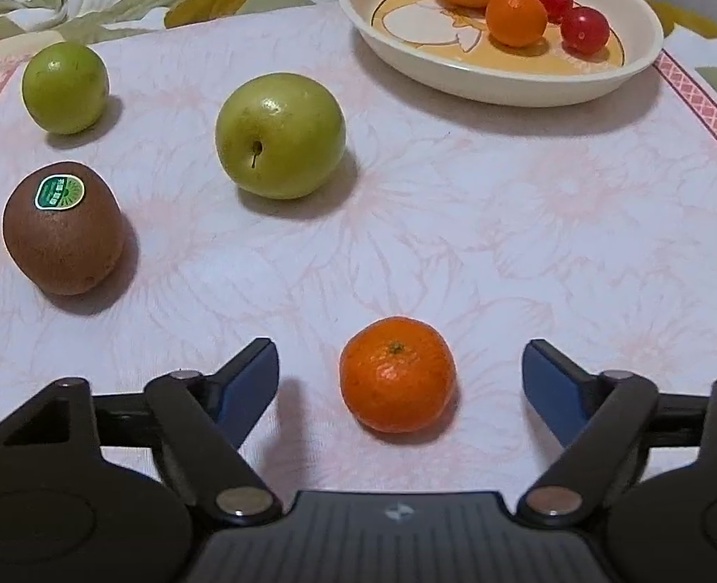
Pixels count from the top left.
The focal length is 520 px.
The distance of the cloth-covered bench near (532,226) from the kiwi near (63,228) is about 190 millimetres.
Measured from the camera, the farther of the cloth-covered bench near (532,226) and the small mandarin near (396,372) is the cloth-covered bench.
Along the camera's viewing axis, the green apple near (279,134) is 195 millimetres out.
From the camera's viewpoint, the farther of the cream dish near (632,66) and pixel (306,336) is the cream dish near (632,66).
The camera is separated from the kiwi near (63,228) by 179 millimetres.
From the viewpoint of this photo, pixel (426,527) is 56 millimetres away.
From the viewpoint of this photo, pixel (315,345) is 189 millimetres away.
